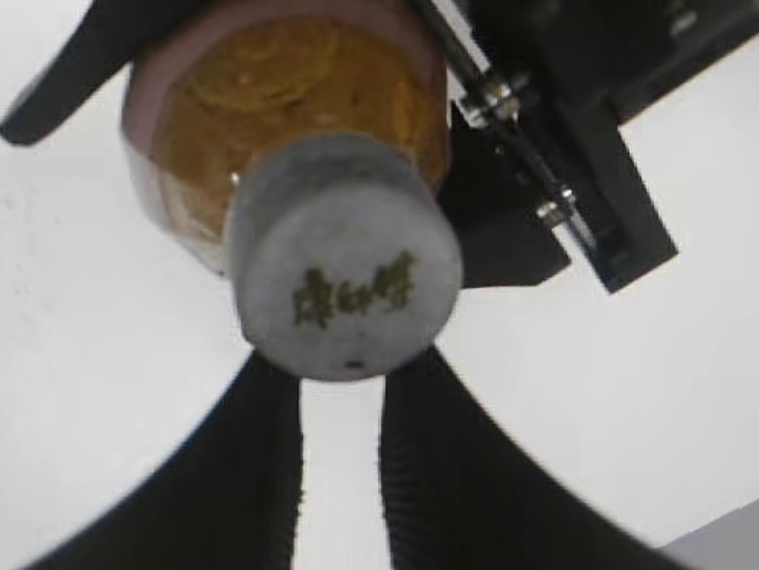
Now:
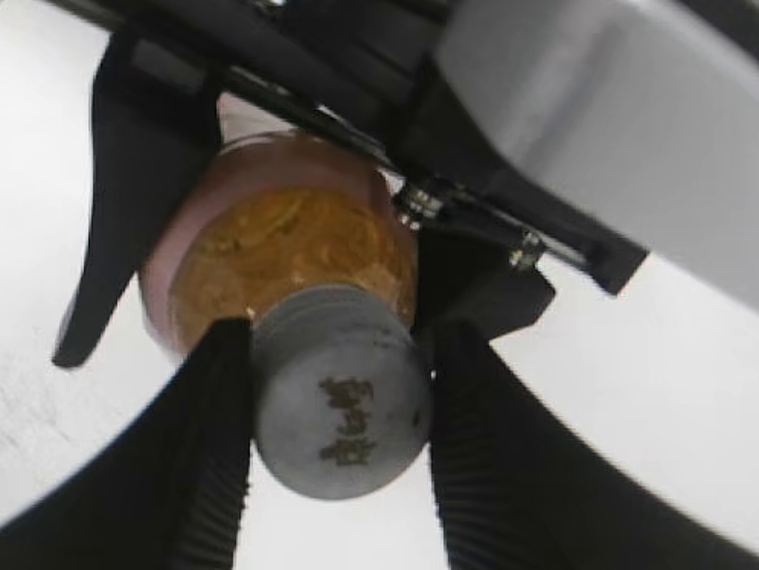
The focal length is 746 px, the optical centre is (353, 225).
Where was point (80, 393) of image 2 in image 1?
[10, 223]
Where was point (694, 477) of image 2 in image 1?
hidden
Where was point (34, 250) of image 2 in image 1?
[4, 59]
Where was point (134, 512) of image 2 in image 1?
on the gripper
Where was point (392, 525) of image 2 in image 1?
hidden
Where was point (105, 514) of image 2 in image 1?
on the gripper
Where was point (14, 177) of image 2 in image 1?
out of view
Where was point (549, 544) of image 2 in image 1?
on the gripper
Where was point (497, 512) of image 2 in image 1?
on the gripper
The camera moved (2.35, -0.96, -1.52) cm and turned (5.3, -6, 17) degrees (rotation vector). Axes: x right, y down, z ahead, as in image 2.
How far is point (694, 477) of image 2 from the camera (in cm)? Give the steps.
Match in image 1: hidden, so can't triangulate
Depth ≈ 43.0 cm
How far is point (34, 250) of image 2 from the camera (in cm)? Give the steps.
Match in image 1: (4, 59)
Lens distortion: small
Without the rotation = (4, 59) rotated by (-5.3, 6, -17) degrees = (76, 227)
Shift in x = 76 − 34 = 42 px
Pixels from centre = 76 − 353 = -277 px
Depth = (focal length × move right − pixels from centre × move ahead) ÷ shift = (746 × 2.35 − (-277) × (-1.52)) ÷ 42 = (1753.1 − 421.04) ÷ 42 = 1332.06 ÷ 42 = 31.7 cm
